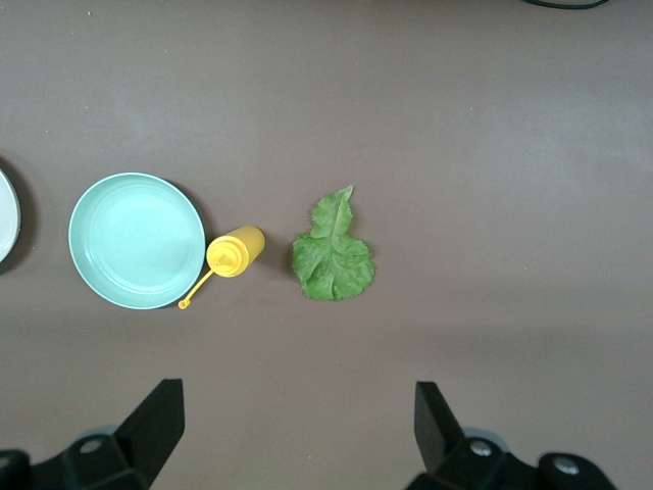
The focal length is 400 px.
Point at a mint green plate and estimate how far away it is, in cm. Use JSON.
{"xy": [137, 242], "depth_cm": 58.4}
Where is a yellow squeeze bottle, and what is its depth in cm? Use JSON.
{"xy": [232, 250], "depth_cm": 43.4}
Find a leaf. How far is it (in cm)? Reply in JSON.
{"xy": [334, 267], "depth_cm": 57.6}
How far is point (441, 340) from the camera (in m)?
0.603
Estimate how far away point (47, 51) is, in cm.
55.1
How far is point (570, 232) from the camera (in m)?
0.573
